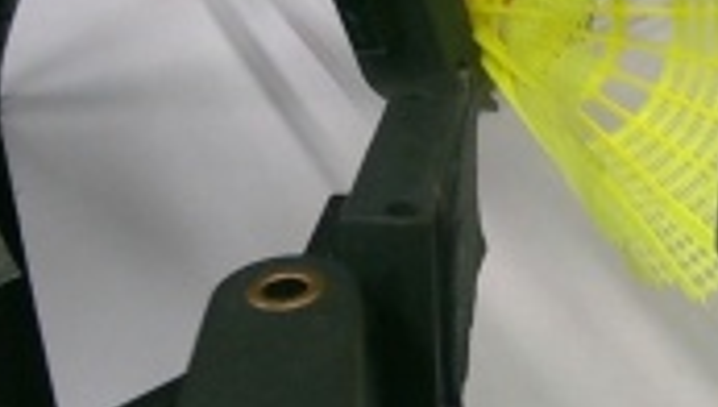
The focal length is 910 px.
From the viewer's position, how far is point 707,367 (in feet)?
0.598

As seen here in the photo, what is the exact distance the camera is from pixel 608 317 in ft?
0.653

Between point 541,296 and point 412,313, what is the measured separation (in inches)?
5.37

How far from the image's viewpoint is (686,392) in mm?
180

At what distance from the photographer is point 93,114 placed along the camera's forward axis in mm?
318

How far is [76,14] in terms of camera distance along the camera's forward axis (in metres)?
0.374

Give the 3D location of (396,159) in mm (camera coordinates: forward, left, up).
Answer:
(87, -4, 4)

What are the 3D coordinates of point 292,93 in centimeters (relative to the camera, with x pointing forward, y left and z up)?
(29.6, 2.0, 3.5)

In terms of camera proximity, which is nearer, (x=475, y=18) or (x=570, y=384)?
(x=475, y=18)

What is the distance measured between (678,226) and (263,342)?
76 mm

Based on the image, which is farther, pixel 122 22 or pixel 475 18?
pixel 122 22

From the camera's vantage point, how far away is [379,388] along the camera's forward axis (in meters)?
0.077

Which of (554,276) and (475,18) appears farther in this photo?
(554,276)

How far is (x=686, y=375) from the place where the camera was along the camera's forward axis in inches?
7.21

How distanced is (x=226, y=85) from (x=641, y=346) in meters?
0.173

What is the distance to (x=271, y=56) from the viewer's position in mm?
316

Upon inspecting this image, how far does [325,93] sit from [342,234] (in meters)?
0.216

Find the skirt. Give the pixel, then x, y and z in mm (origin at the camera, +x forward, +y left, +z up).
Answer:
(691, 22), at (130, -51, 27)
